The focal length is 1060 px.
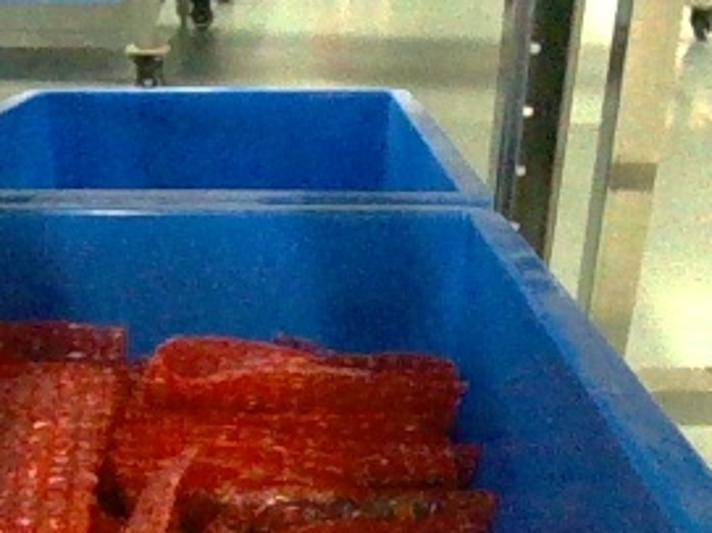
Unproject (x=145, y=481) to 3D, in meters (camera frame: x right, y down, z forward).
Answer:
(-0.082, 0.084, 0.400)

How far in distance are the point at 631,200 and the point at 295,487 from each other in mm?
504

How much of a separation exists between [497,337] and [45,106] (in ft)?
2.16

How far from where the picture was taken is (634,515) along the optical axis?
0.26 meters

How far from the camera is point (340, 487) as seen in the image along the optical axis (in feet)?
1.36

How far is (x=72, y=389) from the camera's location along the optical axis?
17.01 inches

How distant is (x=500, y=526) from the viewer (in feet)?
1.33

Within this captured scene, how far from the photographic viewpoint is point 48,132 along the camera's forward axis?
96.8 cm

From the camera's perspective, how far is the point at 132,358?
527mm

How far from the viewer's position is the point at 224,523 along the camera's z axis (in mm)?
402

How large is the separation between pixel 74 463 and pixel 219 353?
0.08 metres

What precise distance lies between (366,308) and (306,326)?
0.03 metres

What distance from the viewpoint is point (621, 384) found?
0.31 metres

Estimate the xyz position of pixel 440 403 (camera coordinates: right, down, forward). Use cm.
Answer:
(3.5, 5.8, 44.4)

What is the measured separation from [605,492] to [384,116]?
0.73m

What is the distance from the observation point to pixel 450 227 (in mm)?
525

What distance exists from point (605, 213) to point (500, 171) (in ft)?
0.29

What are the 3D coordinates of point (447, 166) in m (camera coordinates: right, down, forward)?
(0.055, -0.059, 0.649)
